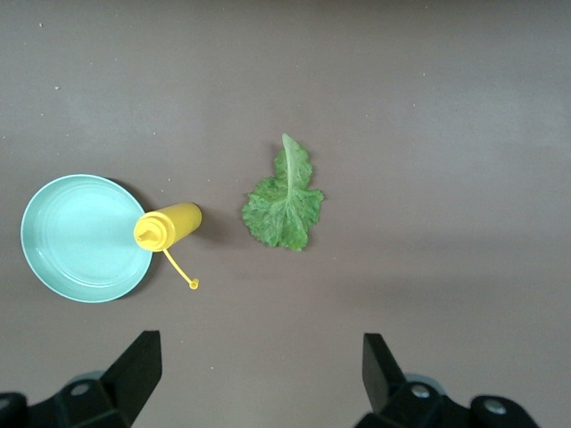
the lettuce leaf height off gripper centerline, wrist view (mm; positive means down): -40
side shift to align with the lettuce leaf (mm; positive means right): +11
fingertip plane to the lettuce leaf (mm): 359
